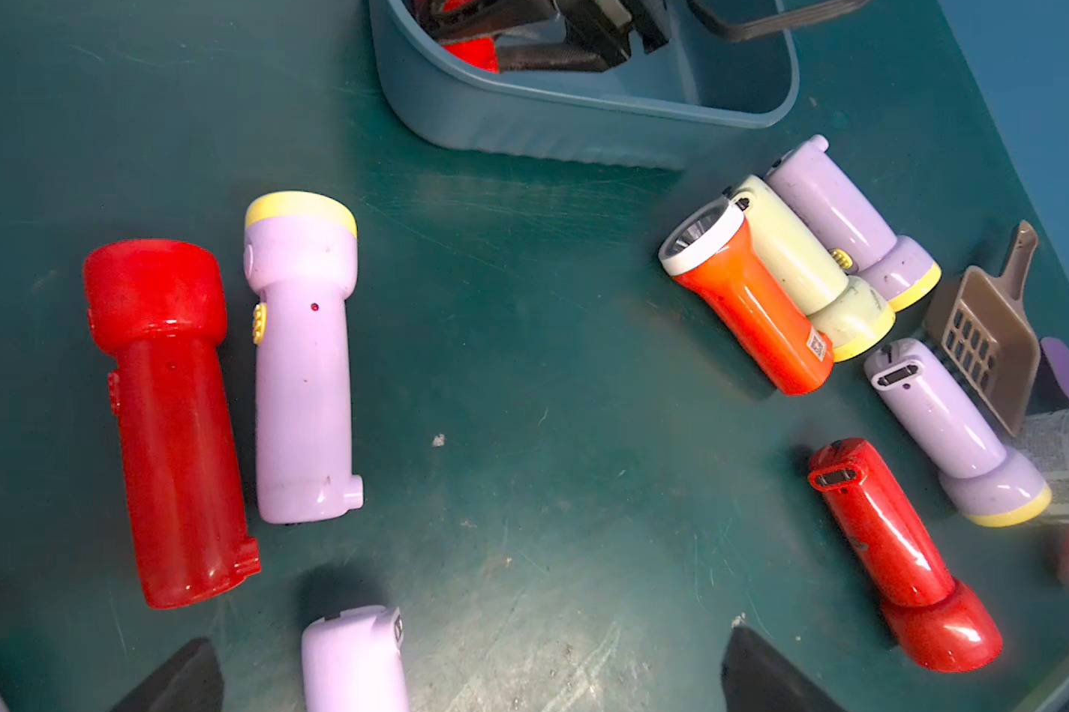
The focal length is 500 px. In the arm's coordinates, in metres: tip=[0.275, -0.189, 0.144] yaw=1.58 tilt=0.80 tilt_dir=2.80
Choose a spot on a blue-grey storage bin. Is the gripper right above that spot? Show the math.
Blue-grey storage bin: pixel (654, 112)
Spot straight below the gripper: (367, 550)
Gap right in the picture ≈ 0.115 m
Gap up in the picture ≈ 0.184 m
Picture right, in the arm's axes = (cos(yaw), sin(yaw)) = (cos(1.58), sin(1.58)) = (-0.009, 1.000)
Picture up, in the arm's axes = (-sin(yaw), cos(yaw)) = (-1.000, -0.009)
Move = gap right × picture right + gap up × picture up = 0.115 × (-0.009, 1.000) + 0.184 × (-1.000, -0.009) = (-0.185, 0.113) m
New position = tip + move = (0.275, -0.189) + (-0.185, 0.113) = (0.090, -0.076) m
Distance to move = √((-0.185)² + 0.113²) = 0.217 m
Lined up (within 0.02 m)? 0.217 ≥ 0.02, so no
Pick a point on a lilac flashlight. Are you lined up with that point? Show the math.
Lilac flashlight: pixel (299, 261)
Spot straight below the gripper: (367, 550)
Gap right in the picture ≈ -0.037 m
Gap up in the picture ≈ 0.100 m
Picture right, in the arm's axes = (cos(yaw), sin(yaw)) = (cos(1.58), sin(1.58)) = (-0.009, 1.000)
Picture up, in the arm's axes = (-sin(yaw), cos(yaw)) = (-1.000, -0.009)
Move = gap right × picture right + gap up × picture up = -0.037 × (-0.009, 1.000) + 0.100 × (-1.000, -0.009) = (-0.100, -0.038) m
New position = tip + move = (0.275, -0.189) + (-0.100, -0.038) = (0.175, -0.227) m
Distance to move = √((-0.100)² + (-0.038)²) = 0.107 m
Lined up (within 0.02 m)? 0.107 ≥ 0.02, so no
